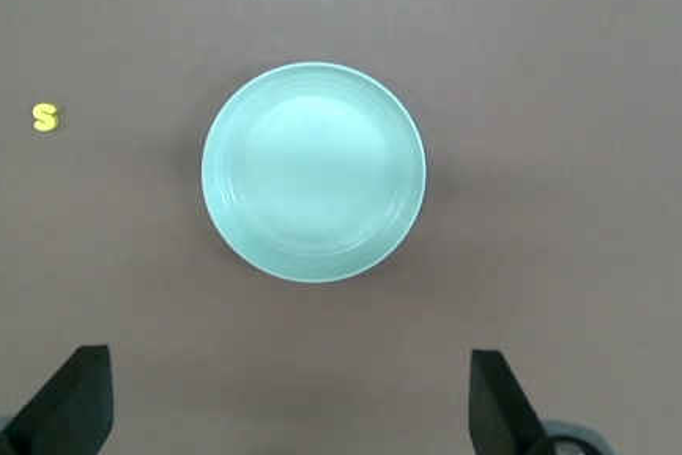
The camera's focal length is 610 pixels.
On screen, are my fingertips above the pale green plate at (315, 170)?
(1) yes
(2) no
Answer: 2
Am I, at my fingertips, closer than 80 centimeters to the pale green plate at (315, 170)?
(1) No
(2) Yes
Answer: 2
